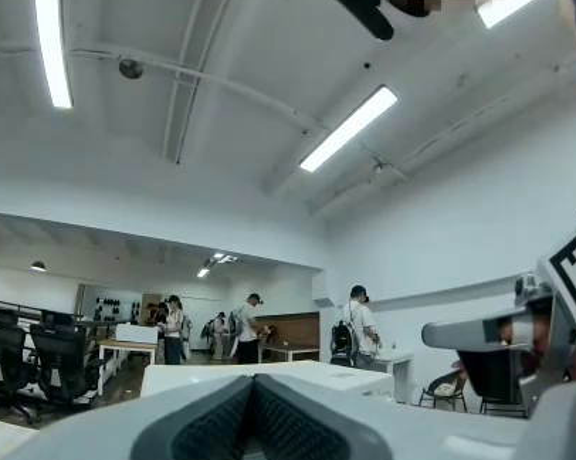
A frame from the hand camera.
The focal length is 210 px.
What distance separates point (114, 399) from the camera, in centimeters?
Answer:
Close to 151.1 cm.
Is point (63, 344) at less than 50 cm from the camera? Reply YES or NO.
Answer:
NO
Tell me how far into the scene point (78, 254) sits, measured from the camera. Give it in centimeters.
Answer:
Point (78, 254) sits about 346.7 cm away.
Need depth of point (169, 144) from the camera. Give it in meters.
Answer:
2.652 m from the camera.
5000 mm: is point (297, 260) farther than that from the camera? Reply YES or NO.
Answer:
NO
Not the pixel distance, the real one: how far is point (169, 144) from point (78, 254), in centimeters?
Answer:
The distance is about 357.7 cm.
